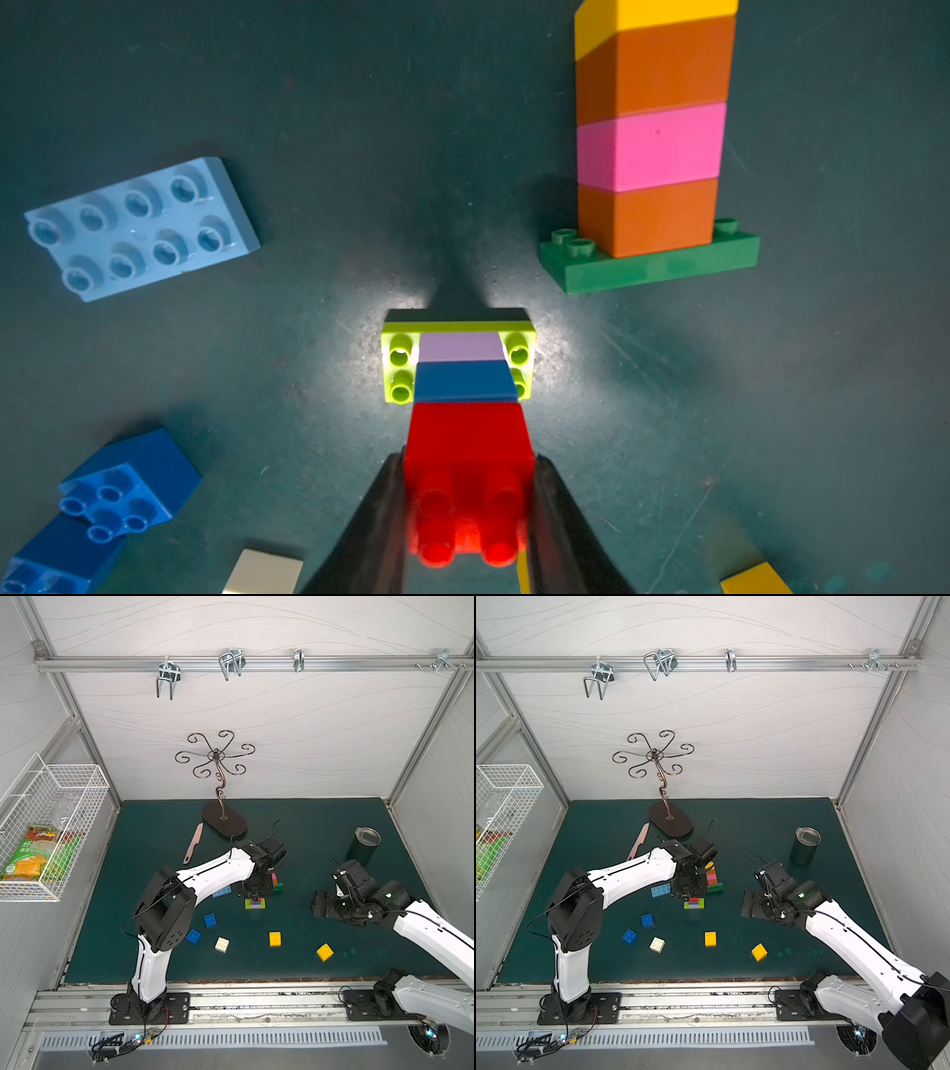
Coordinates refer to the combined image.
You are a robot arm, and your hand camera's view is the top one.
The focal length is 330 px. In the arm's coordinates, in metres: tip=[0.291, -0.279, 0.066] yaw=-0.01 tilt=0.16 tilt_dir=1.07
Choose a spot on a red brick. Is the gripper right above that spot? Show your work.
Red brick: pixel (468, 452)
Where the gripper would land: (470, 477)
Gap right in the picture ≈ -0.001 m
Gap up in the picture ≈ 0.021 m
Picture right, in the arm's axes = (cos(yaw), sin(yaw)) = (cos(-0.01), sin(-0.01)) = (1.000, -0.010)
Picture up, in the arm's axes = (-sin(yaw), cos(yaw)) = (0.010, 1.000)
Move = gap right × picture right + gap up × picture up = -0.001 × (1.000, -0.010) + 0.021 × (0.010, 1.000) = (-0.001, 0.021) m
New position = tip + move = (0.291, -0.279) + (-0.001, 0.021) = (0.290, -0.258) m
Length of the move = √((-0.001)² + 0.021²) = 0.021 m
Lined up (within 0.02 m)? 0.021 ≥ 0.02, so no
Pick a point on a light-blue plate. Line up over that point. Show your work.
Light-blue plate: pixel (141, 226)
Where the gripper would land: (470, 477)
Gap right in the picture ≈ -0.108 m
Gap up in the picture ≈ 0.062 m
Picture right, in the arm's axes = (cos(yaw), sin(yaw)) = (cos(-0.01), sin(-0.01)) = (1.000, -0.010)
Picture up, in the arm's axes = (-sin(yaw), cos(yaw)) = (0.010, 1.000)
Move = gap right × picture right + gap up × picture up = -0.108 × (1.000, -0.010) + 0.062 × (0.010, 1.000) = (-0.107, 0.063) m
New position = tip + move = (0.291, -0.279) + (-0.107, 0.063) = (0.184, -0.216) m
Length of the move = √((-0.107)² + 0.063²) = 0.124 m
Lined up before the move (within 0.02 m)? 0.124 ≥ 0.02, so no
